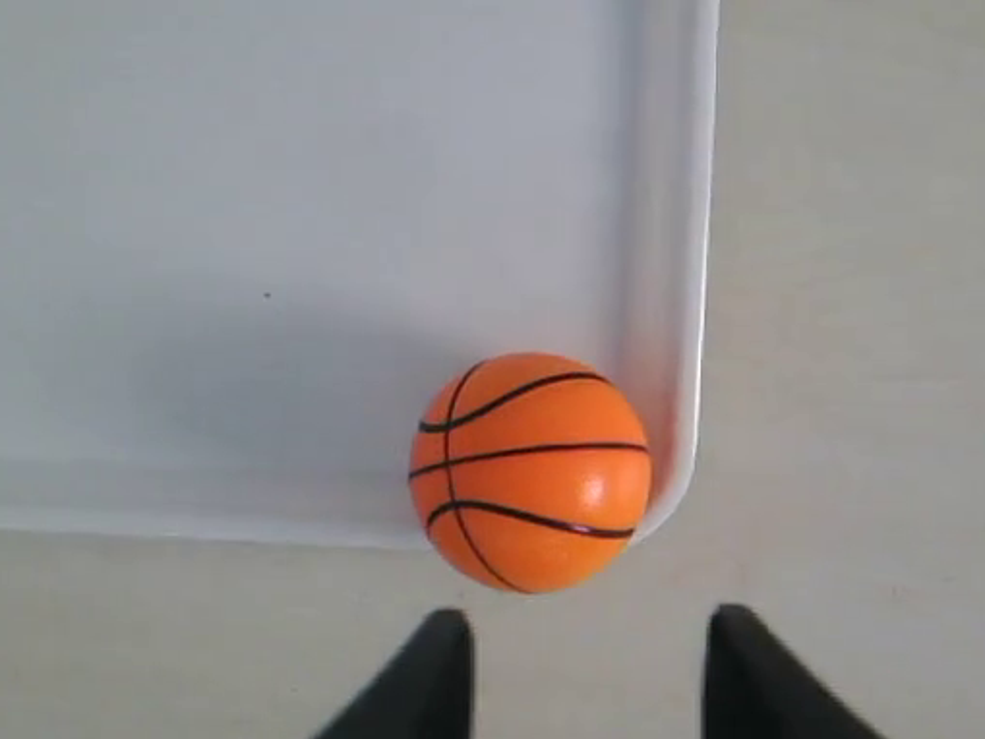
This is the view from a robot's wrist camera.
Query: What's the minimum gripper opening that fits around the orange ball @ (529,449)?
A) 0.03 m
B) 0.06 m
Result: B
